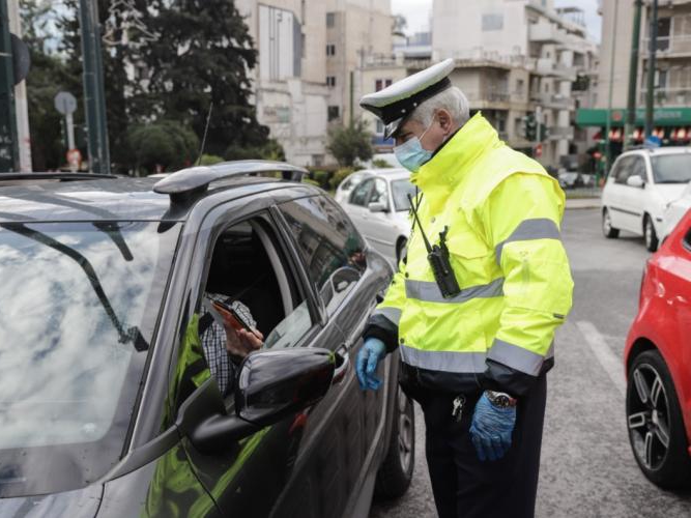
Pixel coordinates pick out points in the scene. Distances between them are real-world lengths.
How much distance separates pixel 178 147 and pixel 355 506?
3740 centimetres

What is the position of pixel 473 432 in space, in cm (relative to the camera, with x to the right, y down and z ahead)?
(38, 52, 228)

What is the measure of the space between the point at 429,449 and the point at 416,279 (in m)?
0.64

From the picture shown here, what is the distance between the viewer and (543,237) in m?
2.20

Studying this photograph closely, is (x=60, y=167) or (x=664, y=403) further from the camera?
(x=60, y=167)

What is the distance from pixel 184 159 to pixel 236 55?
11528 mm

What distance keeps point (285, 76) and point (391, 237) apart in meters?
50.5

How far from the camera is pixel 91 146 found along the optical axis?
465 inches

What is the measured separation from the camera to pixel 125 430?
1700 mm

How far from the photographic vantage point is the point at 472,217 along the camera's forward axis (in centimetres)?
235

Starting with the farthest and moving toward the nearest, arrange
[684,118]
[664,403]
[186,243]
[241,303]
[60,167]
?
[684,118] → [60,167] → [664,403] → [241,303] → [186,243]

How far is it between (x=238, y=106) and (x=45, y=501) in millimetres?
45990

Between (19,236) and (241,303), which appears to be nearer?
(19,236)

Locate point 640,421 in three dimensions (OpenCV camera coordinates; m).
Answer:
(1.55, 0.85, 4.02)

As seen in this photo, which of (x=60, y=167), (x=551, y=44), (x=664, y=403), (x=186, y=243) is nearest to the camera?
(x=186, y=243)

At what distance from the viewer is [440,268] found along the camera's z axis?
7.81ft

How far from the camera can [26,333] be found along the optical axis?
193cm

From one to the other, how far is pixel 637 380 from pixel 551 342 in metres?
2.02

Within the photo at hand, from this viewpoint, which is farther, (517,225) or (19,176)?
(19,176)

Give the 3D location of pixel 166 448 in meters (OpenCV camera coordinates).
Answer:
(-0.40, 0.42, 1.69)

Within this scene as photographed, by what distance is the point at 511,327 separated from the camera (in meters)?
2.15

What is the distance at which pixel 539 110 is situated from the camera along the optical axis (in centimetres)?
3494

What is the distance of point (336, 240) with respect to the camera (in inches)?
144
